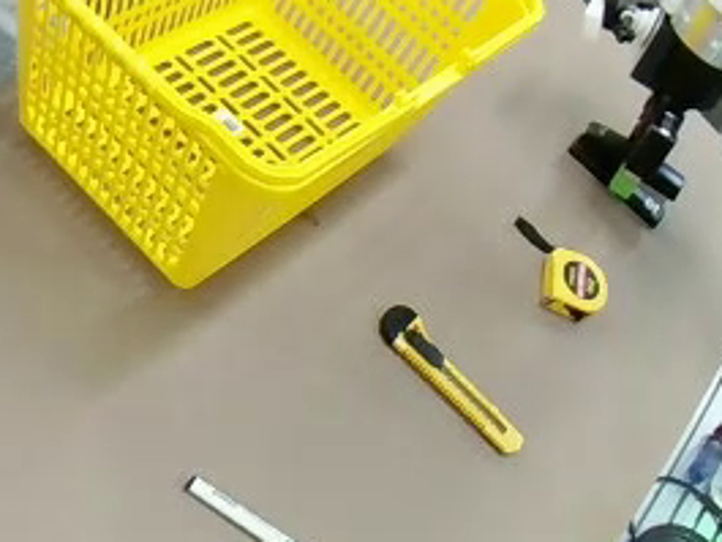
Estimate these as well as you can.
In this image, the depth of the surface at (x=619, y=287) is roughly 0.918 meters.
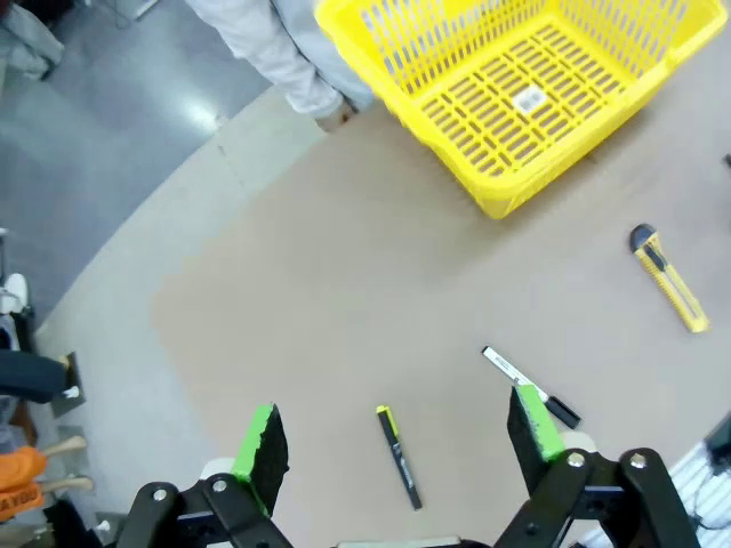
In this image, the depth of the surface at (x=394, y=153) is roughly 0.496 meters.
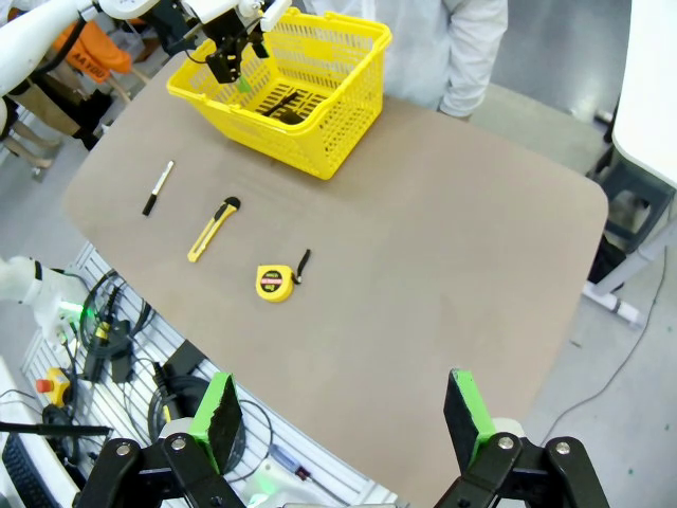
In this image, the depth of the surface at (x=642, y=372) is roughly 1.173 meters.
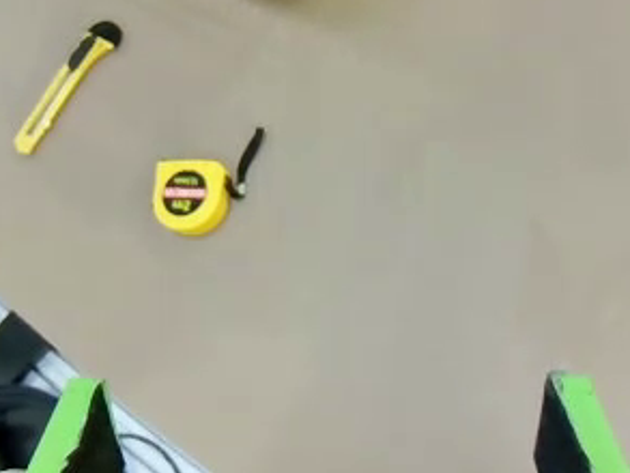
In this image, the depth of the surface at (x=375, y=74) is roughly 0.619 meters.
